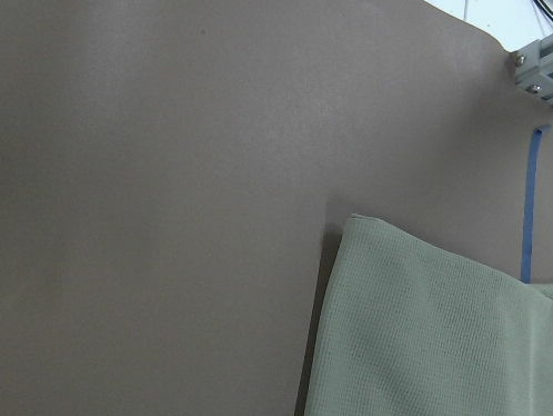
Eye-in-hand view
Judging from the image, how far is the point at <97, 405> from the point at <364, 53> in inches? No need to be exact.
11 inches
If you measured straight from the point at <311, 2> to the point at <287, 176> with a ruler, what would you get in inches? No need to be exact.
5 inches
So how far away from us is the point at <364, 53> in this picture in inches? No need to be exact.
14 inches
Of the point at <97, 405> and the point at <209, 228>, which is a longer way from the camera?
the point at <209, 228>
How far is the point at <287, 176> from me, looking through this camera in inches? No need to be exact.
12 inches
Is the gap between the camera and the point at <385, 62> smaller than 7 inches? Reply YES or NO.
NO
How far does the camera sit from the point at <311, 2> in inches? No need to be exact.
14 inches
